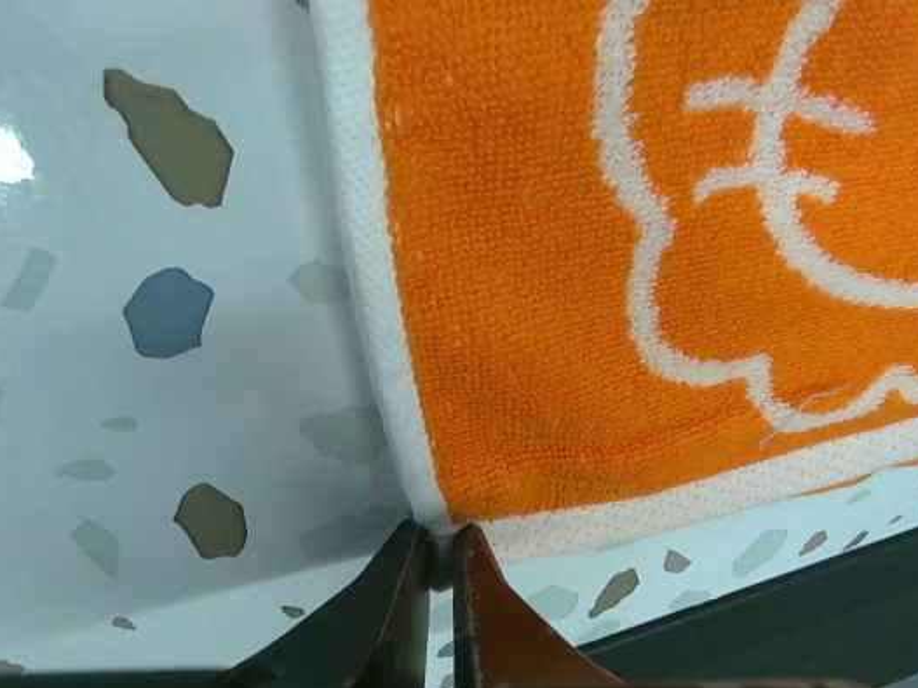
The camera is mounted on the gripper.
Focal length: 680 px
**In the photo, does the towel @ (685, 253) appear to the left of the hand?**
No

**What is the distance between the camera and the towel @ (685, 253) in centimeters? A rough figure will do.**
12 centimeters

